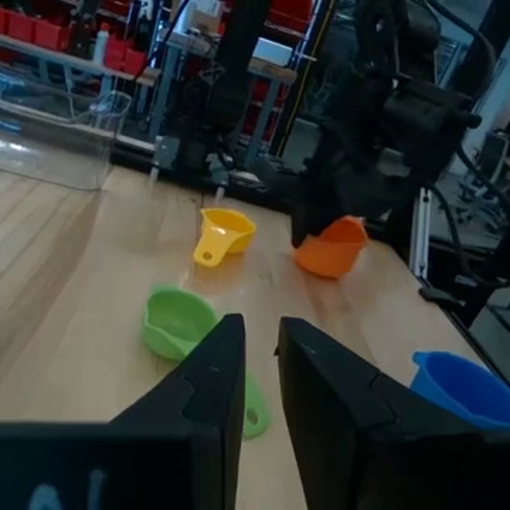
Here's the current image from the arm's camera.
<question>Does the TCP fall short of the yellow cup seen at column 225, row 238 after 900mm along its heading?</question>
<answer>Nope.</answer>
<question>How far are the gripper fingertips from the blue cup seen at column 471, row 395 in mm? No need to be exact.</question>
<answer>358</answer>
<question>How far must the arm move sideways so the gripper is aligned with the yellow cup seen at column 225, row 238 in mm? No need to be exact. Positive means right.</question>
<answer>-12</answer>
